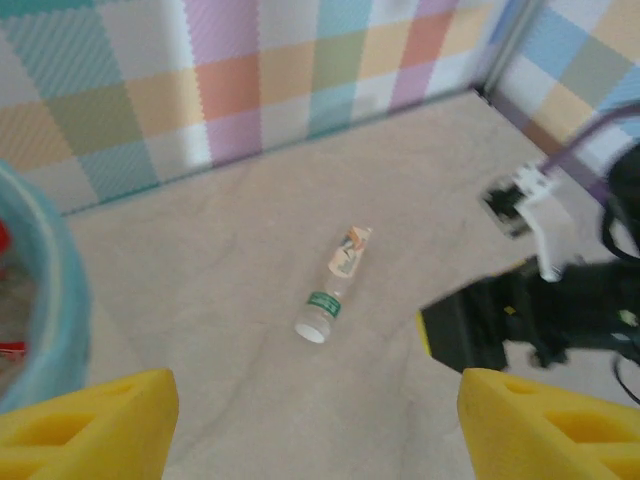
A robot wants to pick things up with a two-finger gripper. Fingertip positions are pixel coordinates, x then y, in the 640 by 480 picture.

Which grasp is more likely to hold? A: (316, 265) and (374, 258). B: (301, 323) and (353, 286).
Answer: A

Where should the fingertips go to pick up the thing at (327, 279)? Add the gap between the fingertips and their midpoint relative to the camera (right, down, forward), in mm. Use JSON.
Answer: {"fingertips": [[317, 274], [356, 293]], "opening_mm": 55, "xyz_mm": [28, 53, 497]}

